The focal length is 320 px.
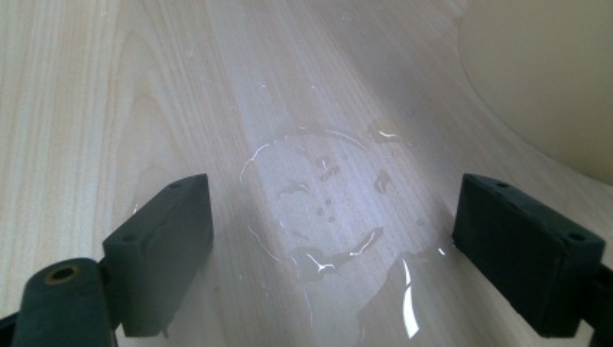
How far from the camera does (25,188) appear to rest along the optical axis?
11.3 cm

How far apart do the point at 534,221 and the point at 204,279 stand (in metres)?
0.088

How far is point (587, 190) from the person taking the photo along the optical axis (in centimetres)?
11.0

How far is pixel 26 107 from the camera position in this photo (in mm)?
131

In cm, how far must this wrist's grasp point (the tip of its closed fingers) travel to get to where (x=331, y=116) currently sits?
3.3

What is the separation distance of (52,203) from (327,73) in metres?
0.117

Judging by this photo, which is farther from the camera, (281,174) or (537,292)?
(281,174)

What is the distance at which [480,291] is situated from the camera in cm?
9.5

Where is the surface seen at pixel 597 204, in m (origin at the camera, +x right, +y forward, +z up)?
(0.101, 0.108, -0.011)

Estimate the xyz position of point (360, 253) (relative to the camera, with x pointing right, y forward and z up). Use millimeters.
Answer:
(17, 100, -26)

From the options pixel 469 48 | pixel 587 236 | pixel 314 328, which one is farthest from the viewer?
pixel 469 48

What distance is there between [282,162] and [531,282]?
81mm

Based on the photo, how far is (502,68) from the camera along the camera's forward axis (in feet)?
0.415

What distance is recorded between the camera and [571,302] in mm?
60

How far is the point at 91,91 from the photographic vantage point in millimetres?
135

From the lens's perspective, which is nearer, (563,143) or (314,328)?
(314,328)

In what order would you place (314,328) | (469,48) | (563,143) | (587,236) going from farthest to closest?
1. (469,48)
2. (563,143)
3. (314,328)
4. (587,236)

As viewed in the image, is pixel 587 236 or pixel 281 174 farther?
pixel 281 174

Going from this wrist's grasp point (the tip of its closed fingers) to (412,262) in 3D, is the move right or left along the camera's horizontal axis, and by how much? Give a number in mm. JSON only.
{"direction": "right", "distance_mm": 25}

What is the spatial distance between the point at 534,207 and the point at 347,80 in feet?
0.294

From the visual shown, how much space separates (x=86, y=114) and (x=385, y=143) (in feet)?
0.402

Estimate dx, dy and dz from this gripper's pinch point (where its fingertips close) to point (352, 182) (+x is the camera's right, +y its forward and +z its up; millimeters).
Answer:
(8, 0, 3)

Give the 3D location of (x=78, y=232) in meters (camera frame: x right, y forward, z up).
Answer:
(-0.076, 0.105, -0.020)

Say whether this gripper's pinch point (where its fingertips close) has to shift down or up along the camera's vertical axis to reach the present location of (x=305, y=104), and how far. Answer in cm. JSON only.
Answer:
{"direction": "up", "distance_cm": 3.5}

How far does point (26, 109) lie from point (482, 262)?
177mm

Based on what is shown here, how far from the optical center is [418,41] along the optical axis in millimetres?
149

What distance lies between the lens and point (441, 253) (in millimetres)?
100
